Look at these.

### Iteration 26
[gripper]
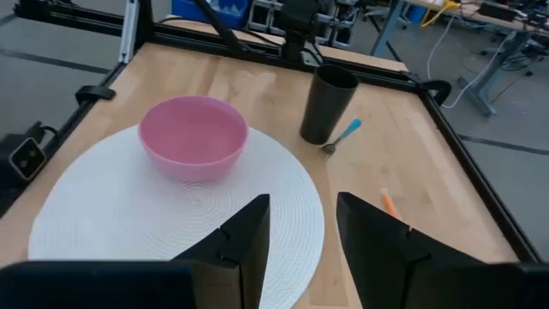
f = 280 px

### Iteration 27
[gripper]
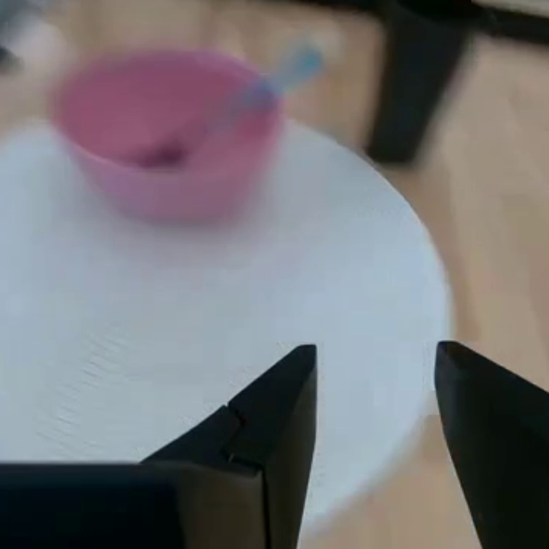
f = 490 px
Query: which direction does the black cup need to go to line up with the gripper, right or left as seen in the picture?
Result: left
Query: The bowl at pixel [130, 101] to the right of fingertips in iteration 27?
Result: nope
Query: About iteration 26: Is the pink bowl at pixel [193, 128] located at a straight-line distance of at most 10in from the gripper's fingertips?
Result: nope
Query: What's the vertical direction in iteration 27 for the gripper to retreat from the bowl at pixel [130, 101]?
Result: down
